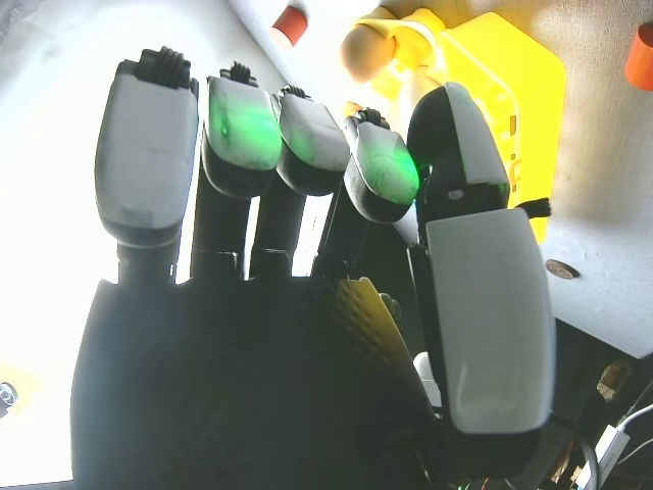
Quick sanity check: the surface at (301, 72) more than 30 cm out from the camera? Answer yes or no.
yes
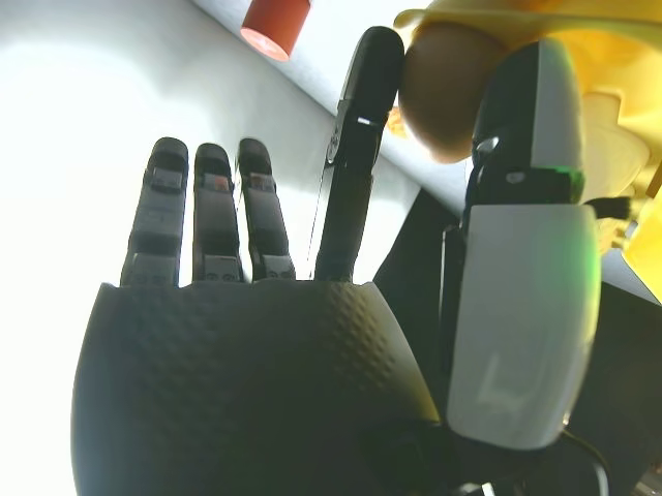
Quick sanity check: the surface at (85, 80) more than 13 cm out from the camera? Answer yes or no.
yes
